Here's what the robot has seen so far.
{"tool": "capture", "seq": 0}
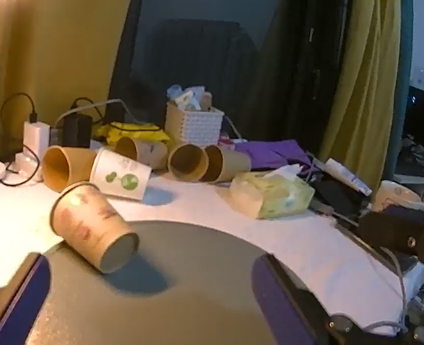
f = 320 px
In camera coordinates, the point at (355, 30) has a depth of 103.1 centimetres.
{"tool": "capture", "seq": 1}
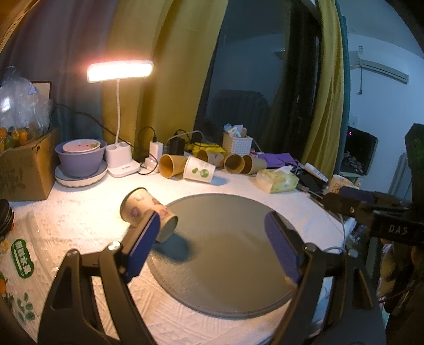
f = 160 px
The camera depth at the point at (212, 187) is 46.0 centimetres.
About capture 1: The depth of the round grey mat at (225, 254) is 24.3 centimetres.
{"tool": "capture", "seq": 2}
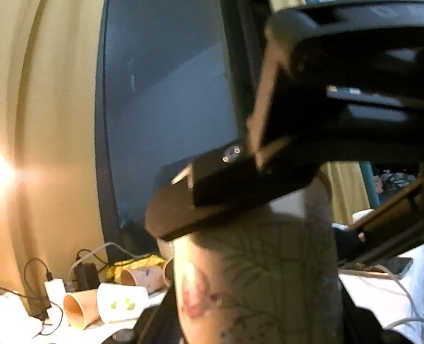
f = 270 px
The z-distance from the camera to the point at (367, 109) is 6.0 centimetres.
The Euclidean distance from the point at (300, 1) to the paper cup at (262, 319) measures 166.8 centimetres.
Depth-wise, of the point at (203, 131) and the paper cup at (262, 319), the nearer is the paper cup at (262, 319).
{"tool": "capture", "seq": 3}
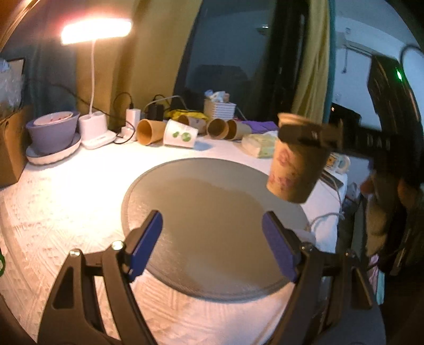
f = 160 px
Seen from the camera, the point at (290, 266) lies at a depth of 6.7 centimetres.
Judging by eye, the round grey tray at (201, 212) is 23.0 centimetres from the camera.
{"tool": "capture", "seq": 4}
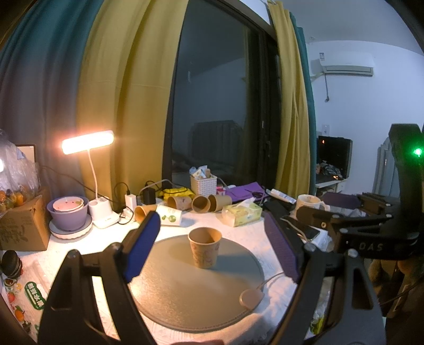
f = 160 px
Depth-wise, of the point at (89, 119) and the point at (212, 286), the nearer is the point at (212, 286).
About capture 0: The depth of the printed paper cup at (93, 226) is 28.6 centimetres.
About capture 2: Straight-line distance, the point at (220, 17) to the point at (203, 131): 75.1 centimetres.
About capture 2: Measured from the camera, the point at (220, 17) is 136.3 centimetres away.
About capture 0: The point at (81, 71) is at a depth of 50.9 centimetres.
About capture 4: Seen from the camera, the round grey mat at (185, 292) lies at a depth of 25.4 centimetres.
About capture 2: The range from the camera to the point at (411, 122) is 5.9 centimetres.
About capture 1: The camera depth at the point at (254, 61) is 76.7 centimetres.
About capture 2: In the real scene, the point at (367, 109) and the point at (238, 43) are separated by 145.5 centimetres, point to point.
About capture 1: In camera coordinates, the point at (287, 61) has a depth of 98.1 centimetres.
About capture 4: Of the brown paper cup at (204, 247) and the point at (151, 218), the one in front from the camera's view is the point at (151, 218).
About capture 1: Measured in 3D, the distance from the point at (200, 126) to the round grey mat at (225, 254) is 54.5 centimetres.
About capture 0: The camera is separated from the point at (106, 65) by 54.3 centimetres.
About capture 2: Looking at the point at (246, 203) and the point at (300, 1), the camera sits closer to the point at (246, 203).
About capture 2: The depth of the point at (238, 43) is 134.6 centimetres.
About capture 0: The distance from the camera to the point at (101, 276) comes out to 29.0 centimetres.
